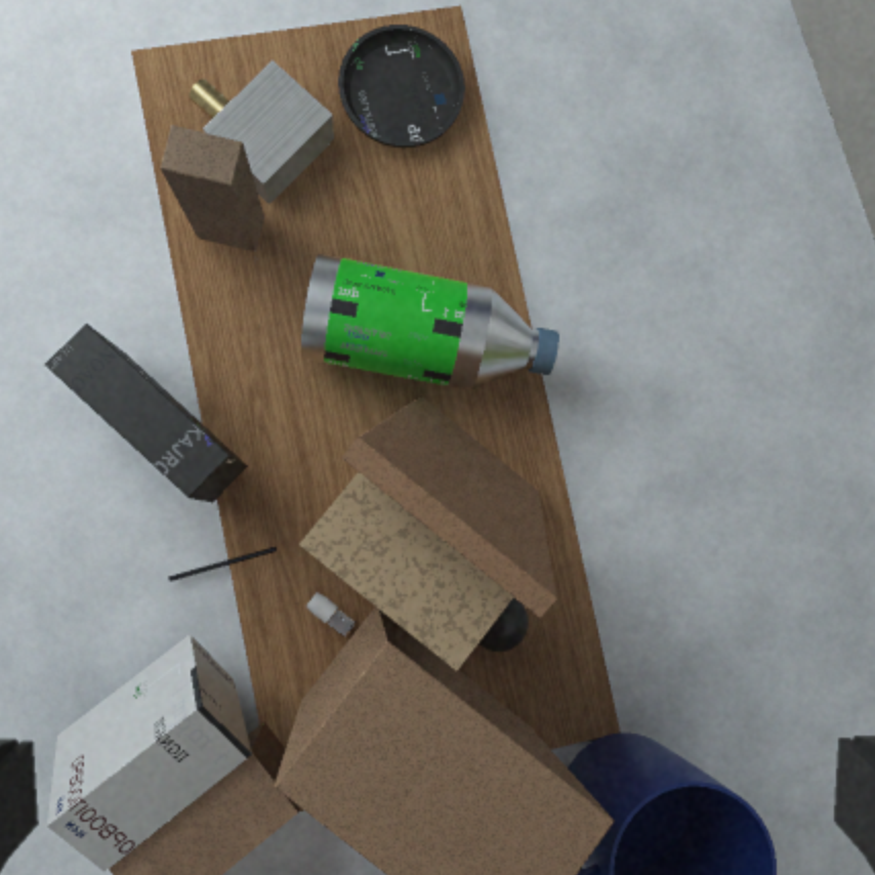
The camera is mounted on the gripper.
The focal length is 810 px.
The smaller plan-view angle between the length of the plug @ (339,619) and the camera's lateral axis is 37°.
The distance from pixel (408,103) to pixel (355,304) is 18.2 cm.
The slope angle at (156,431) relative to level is 0°.
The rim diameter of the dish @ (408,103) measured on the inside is 8.2 cm.
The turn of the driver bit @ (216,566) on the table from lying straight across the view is 16°.
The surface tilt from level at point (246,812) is 0°.
